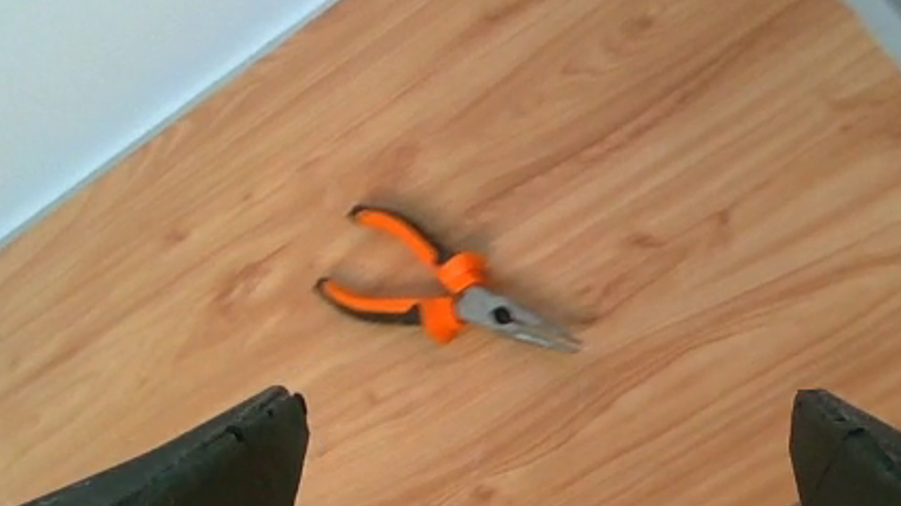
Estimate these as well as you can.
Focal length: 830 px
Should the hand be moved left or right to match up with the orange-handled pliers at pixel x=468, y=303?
left

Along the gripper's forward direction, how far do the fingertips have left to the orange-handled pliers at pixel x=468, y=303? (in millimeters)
177mm

